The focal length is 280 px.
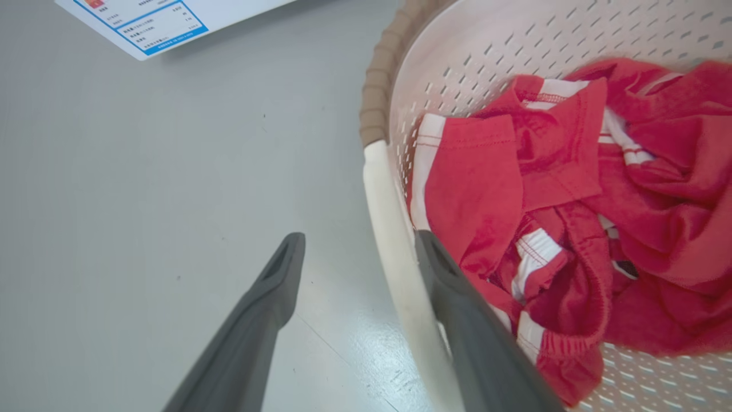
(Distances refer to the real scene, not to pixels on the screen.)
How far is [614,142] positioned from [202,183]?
1.035 ft

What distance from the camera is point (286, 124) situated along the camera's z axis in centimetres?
23.2

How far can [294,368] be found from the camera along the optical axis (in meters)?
0.22

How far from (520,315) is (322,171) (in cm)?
17.7

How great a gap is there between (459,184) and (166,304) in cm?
25.5

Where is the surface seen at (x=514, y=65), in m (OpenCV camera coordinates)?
(0.095, -0.098, 0.174)

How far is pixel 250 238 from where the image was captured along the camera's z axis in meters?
0.23

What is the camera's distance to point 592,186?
0.17 meters

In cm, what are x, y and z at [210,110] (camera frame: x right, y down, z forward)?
(-13.1, -9.2, 23.2)

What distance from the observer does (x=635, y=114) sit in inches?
6.97

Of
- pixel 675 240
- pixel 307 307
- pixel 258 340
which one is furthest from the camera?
pixel 307 307

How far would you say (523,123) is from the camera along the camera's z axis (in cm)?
18.4

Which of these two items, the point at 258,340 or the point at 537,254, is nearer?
the point at 258,340

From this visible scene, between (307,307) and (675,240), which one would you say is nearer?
(675,240)

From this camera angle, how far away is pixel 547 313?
7.00 inches

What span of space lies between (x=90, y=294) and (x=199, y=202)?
0.13 meters

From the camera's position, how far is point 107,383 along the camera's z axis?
232mm
